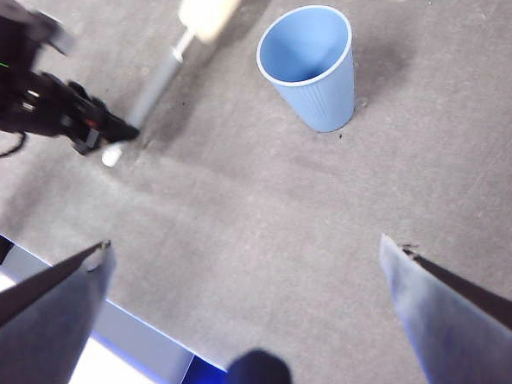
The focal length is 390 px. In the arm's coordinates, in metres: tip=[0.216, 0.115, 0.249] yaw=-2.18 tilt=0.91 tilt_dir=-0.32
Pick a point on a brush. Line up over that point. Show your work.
Brush: pixel (166, 66)
Where the gripper would land: (345, 331)
Offset right in the picture ≈ -0.190 m
Offset up in the picture ≈ 0.322 m
Picture right, in the arm's axes = (cos(yaw), sin(yaw)) = (cos(-2.18), sin(-2.18)) = (-0.572, -0.820)
Picture up, in the arm's axes = (-sin(yaw), cos(yaw)) = (0.820, -0.572)
Move = offset right × picture right + offset up × picture up = -0.190 × (-0.572, -0.820) + 0.322 × (0.820, -0.572) = (0.373, -0.028) m
New position = tip + move = (0.216, 0.115) + (0.373, -0.028) = (0.589, 0.087) m
Length of the move = √(0.373² + (-0.028)²) = 0.374 m
Lined up before the move (within 0.02 m)? 0.374 ≥ 0.02, so no
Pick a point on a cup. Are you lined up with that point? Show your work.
Cup: pixel (307, 66)
Where the gripper would land: (345, 331)
Offset right in the picture ≈ -0.004 m
Offset up in the picture ≈ 0.247 m
Picture right, in the arm's axes = (cos(yaw), sin(yaw)) = (cos(-2.18), sin(-2.18)) = (-0.572, -0.820)
Picture up, in the arm's axes = (-sin(yaw), cos(yaw)) = (0.820, -0.572)
Move = offset right × picture right + offset up × picture up = -0.004 × (-0.572, -0.820) + 0.247 × (0.820, -0.572) = (0.205, -0.138) m
New position = tip + move = (0.216, 0.115) + (0.205, -0.138) = (0.421, -0.023) m
Length of the move = √(0.205² + (-0.138)²) = 0.247 m
Lined up (within 0.02 m)? 0.247 ≥ 0.02, so no
